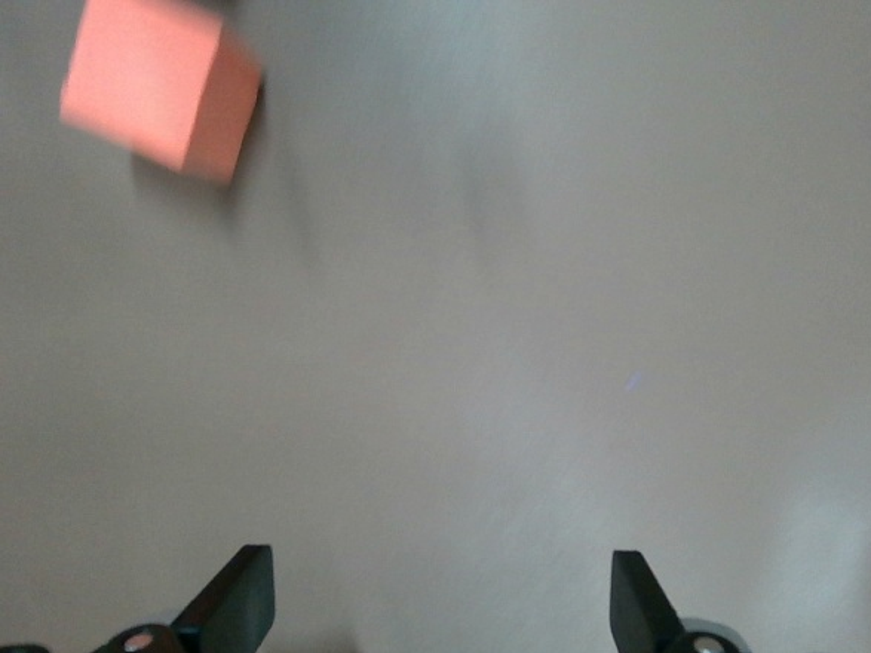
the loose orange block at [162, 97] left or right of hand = left
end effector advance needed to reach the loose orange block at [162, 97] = 11.5 centimetres
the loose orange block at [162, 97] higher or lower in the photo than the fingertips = higher
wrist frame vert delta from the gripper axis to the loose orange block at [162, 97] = 17.5 centimetres up
